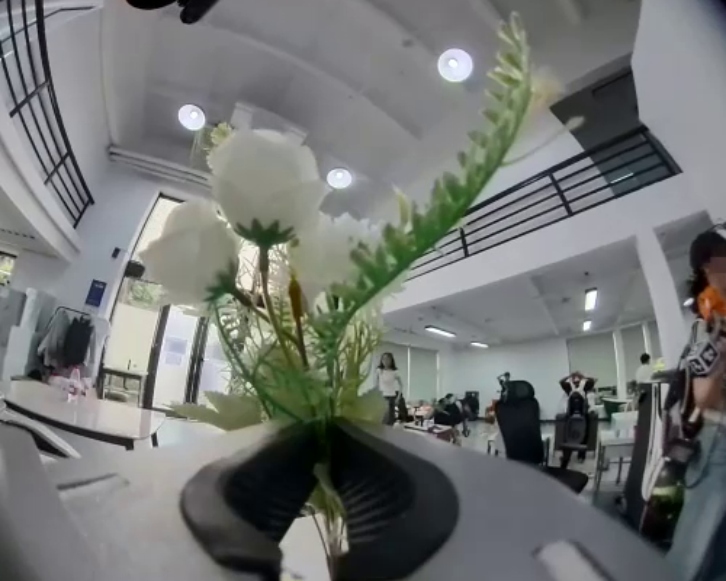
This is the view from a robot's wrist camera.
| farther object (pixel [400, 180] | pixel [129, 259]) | pixel [400, 180] |
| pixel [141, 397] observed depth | 2.41 metres |
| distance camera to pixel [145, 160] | 2.81 metres |
